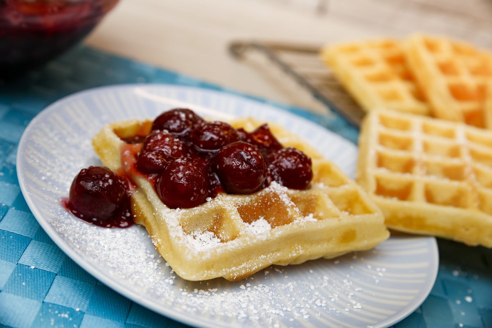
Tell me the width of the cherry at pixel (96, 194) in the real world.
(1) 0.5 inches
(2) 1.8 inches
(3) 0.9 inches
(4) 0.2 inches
3
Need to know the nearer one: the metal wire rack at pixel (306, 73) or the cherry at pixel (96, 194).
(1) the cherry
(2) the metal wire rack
1
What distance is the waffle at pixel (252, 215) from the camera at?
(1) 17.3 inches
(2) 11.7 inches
2
